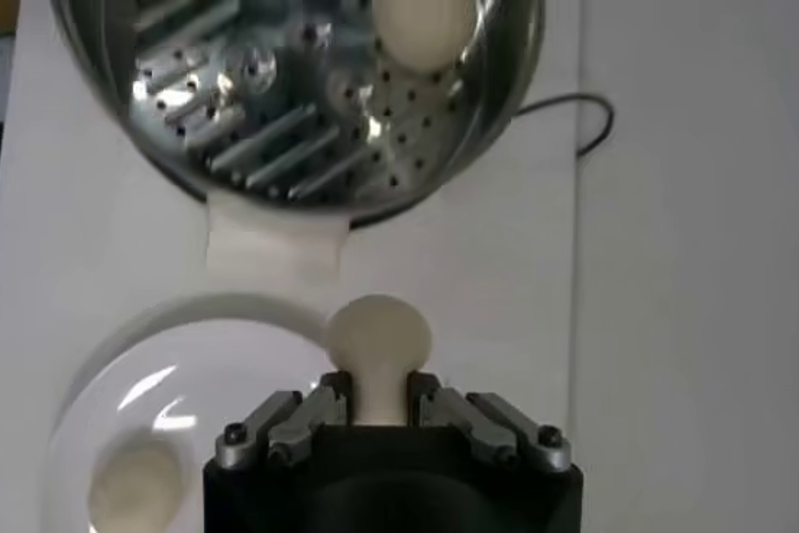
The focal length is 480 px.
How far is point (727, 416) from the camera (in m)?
0.550
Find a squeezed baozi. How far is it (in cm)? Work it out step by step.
Location: (378, 342)
Opposite edges: (332, 359), (427, 359)
Span in the image = 427 - 332 = 95 px
Real span: about 4.7 cm
Distance = focal length * real span / span in the image = 480 * 4.7 / 95 = 23.7 cm
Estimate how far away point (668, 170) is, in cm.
56.0
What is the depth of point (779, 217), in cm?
58.3
